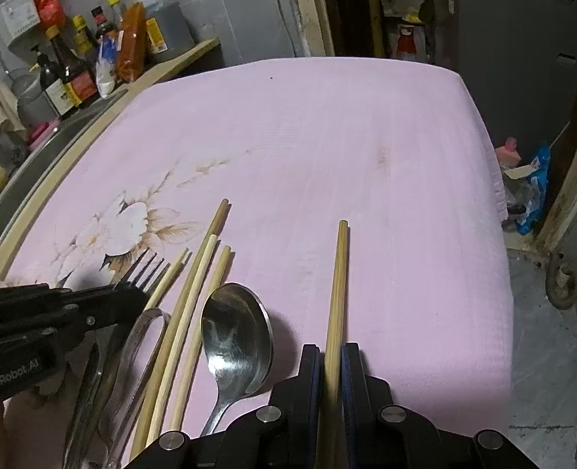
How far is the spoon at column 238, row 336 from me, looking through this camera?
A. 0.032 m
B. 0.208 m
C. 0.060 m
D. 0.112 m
D
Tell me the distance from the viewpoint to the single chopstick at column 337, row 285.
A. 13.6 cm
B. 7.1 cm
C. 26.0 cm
A
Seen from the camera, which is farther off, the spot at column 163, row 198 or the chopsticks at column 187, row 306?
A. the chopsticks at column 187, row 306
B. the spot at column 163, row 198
B
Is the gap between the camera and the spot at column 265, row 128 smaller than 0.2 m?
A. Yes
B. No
B
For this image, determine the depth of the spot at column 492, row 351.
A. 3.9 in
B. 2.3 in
A
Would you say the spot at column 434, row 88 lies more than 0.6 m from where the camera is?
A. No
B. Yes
A
